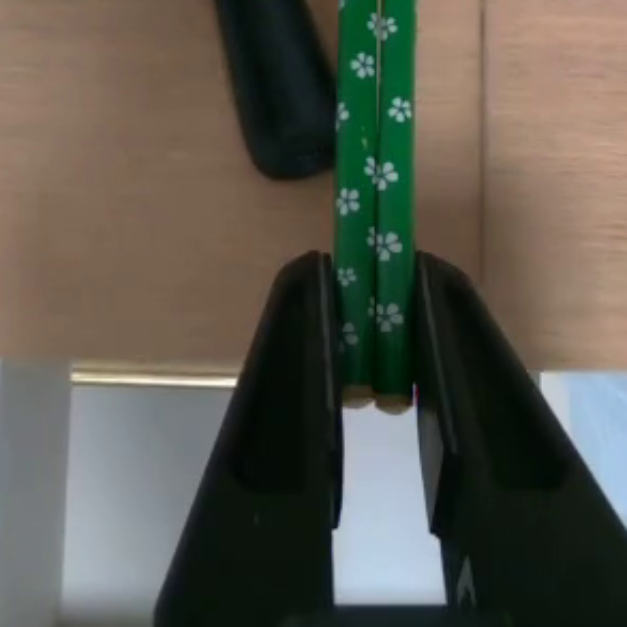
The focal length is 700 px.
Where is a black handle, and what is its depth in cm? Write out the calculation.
Position in the image: (274, 56)
Opposite edges: (224, 49), (316, 28)
Size in pixels = √((316 - 224)² + (49 - 28)²) = 94 px
Real size ≈ 1.9 cm
Depth = focal length · real size / size in pixels = 700 · 1.9 / 94 = 14.1 cm
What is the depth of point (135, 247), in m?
0.140
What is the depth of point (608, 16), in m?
0.147
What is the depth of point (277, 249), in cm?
14.2
